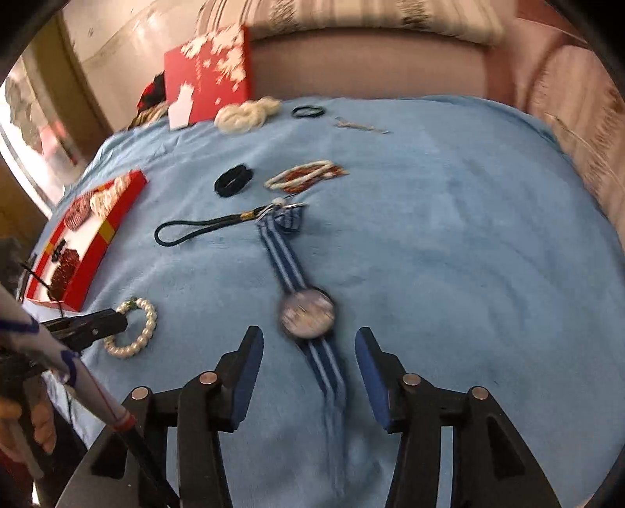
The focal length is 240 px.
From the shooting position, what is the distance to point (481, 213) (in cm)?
18.4

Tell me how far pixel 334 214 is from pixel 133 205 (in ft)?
1.041

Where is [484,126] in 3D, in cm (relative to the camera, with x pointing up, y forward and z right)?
(25.5, 28.1, 31.2)

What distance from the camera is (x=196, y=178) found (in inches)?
11.42

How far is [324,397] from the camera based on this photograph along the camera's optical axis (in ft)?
0.430

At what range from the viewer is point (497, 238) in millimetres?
166

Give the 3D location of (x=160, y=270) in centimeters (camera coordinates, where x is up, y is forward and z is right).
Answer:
(-0.1, 21.1, -15.1)

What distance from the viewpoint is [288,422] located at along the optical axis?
0.124 meters

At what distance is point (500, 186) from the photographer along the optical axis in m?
0.198

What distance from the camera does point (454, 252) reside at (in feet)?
0.558

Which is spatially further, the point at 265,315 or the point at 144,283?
the point at 144,283

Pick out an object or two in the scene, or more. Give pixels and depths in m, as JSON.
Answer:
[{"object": "watch", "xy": [306, 312], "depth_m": 0.157}]

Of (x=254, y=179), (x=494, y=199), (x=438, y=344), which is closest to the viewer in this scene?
(x=438, y=344)

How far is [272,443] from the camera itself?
0.117m

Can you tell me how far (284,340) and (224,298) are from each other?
0.063 meters

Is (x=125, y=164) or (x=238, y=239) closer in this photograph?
(x=238, y=239)

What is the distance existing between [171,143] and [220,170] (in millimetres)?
253

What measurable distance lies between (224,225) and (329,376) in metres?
0.174
